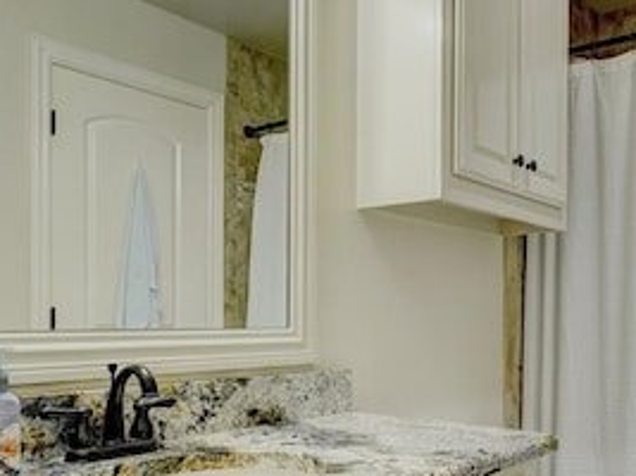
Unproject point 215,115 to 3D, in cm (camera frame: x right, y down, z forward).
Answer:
(-19, -24, 152)

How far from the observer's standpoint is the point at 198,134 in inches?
58.7

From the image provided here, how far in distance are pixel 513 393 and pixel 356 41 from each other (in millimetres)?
1222

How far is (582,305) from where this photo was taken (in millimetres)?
2189

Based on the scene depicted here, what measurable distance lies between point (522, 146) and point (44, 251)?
1.11 metres

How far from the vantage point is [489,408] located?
2121 millimetres

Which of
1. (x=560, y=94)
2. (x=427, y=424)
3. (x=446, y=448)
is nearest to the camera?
(x=446, y=448)

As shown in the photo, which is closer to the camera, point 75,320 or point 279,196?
point 75,320

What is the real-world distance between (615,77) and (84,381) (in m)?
1.80

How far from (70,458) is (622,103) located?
6.11 feet

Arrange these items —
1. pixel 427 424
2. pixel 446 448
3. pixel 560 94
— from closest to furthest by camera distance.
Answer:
pixel 446 448 → pixel 427 424 → pixel 560 94

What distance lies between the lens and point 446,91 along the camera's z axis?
60.9 inches

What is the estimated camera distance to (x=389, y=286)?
5.81 feet

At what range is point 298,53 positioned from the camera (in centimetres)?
162

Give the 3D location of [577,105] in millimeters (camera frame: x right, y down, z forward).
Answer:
(843, -423, 2304)

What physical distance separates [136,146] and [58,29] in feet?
0.72

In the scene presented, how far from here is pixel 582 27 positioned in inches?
109

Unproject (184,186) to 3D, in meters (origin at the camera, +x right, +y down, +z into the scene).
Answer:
(-0.25, -0.09, 1.46)

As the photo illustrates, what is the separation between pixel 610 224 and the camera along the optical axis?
218cm

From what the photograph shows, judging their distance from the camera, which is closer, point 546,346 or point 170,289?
point 170,289

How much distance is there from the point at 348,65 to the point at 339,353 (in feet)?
2.16

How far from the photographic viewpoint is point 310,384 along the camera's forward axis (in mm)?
1528

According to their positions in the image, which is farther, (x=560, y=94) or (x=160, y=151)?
(x=560, y=94)
